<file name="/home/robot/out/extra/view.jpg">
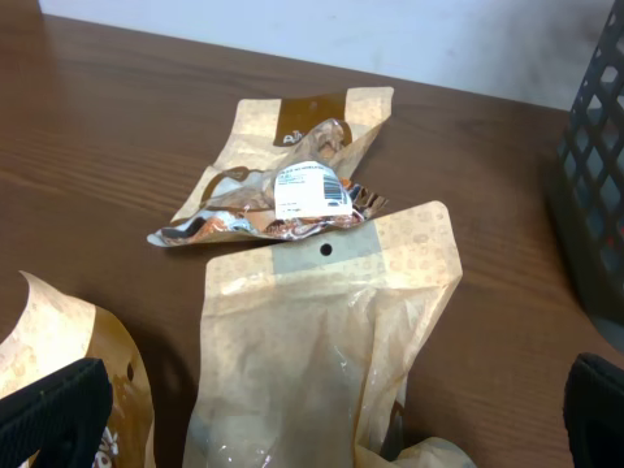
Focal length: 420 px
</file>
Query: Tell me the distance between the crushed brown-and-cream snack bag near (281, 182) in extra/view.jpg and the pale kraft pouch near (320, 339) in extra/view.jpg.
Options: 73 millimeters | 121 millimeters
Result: 121 millimeters
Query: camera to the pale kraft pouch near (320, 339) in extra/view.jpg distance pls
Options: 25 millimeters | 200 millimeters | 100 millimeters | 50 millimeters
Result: 200 millimeters
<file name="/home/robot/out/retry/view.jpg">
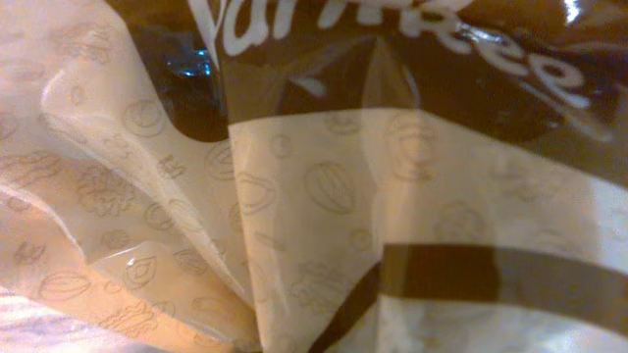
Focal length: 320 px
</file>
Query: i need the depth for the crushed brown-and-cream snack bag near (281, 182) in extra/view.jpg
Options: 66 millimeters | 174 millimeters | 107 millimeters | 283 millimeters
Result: 283 millimeters
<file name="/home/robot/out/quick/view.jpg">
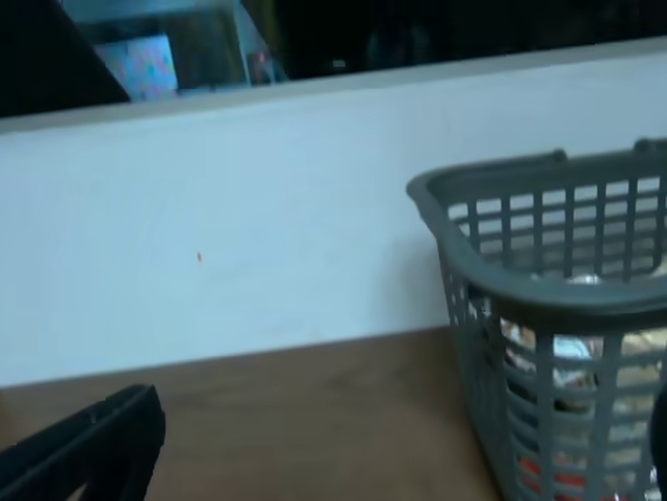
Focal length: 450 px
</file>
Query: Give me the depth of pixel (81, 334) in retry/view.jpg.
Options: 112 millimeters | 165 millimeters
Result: 112 millimeters
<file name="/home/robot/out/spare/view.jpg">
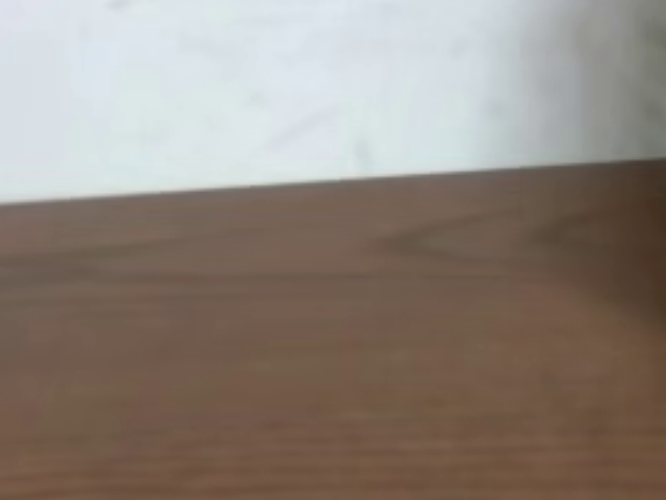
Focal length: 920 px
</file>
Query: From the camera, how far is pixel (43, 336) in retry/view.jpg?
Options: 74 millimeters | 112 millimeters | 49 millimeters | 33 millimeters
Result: 112 millimeters
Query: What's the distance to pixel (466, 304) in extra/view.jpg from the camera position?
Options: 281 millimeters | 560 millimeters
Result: 281 millimeters
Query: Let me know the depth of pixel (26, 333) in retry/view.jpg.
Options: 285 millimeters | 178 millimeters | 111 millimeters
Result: 111 millimeters
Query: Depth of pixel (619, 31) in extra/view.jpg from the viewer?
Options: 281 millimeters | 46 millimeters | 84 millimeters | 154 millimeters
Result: 281 millimeters
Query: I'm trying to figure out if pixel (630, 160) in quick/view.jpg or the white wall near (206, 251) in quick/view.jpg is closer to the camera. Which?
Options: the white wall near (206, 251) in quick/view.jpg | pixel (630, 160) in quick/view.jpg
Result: pixel (630, 160) in quick/view.jpg
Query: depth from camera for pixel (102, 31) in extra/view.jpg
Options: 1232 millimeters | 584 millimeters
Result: 584 millimeters
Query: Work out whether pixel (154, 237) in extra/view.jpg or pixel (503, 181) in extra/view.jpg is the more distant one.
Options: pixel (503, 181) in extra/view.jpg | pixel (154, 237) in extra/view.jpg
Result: pixel (503, 181) in extra/view.jpg
